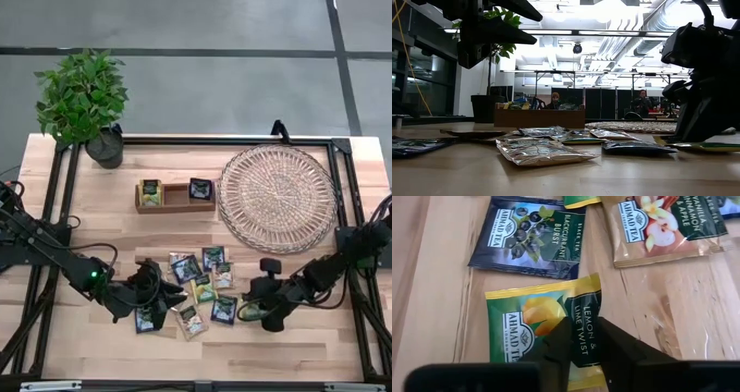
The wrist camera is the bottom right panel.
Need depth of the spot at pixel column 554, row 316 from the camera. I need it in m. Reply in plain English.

The spot at pixel column 554, row 316 is at a depth of 0.102 meters.

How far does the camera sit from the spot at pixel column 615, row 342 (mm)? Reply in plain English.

In camera coordinates, the spot at pixel column 615, row 342 has a depth of 74 millimeters.

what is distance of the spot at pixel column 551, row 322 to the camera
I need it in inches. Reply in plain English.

Looking through the camera, the spot at pixel column 551, row 322 is about 4.0 inches away.

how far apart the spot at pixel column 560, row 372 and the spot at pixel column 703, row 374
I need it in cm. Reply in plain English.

Straight-line distance, the spot at pixel column 560, row 372 to the spot at pixel column 703, row 374: 4.1 centimeters.

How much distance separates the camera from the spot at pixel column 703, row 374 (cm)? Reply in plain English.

The camera is separated from the spot at pixel column 703, row 374 by 3.5 centimeters.

